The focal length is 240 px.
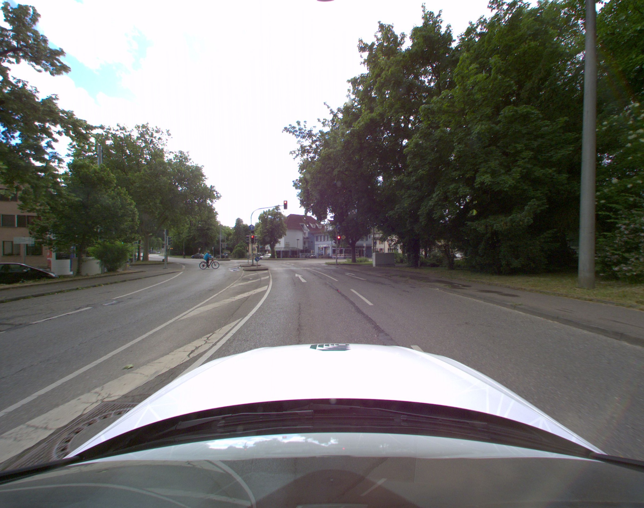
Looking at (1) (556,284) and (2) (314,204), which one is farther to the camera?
(2) (314,204)

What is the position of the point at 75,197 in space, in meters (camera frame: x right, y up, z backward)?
(-14.27, 3.10, -13.69)

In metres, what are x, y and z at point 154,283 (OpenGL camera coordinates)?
(-9.25, -1.62, -12.96)

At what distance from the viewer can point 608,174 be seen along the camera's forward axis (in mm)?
9300

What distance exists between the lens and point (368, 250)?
6893cm

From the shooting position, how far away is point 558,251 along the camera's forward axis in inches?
471

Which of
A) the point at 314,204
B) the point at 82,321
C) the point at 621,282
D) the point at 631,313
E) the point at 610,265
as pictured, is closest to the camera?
the point at 631,313

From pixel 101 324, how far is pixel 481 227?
38.5 ft

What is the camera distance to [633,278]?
23.4 ft

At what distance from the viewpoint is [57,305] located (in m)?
7.47

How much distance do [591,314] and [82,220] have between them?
73.3ft

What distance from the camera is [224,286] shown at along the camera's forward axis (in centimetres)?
1139

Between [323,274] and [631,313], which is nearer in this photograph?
[631,313]

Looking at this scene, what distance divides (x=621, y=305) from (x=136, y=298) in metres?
14.2

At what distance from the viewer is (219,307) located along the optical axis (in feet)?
22.8

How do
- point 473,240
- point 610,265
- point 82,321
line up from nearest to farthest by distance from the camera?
point 82,321 → point 610,265 → point 473,240

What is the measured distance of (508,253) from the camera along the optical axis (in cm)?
999

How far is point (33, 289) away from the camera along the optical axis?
9790 millimetres

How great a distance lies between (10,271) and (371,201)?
23735mm

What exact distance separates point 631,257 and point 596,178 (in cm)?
290

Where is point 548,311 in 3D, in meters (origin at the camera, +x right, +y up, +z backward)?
(4.82, -1.26, -5.23)

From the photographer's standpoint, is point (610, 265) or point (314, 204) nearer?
point (610, 265)

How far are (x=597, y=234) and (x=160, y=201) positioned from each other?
37.8m
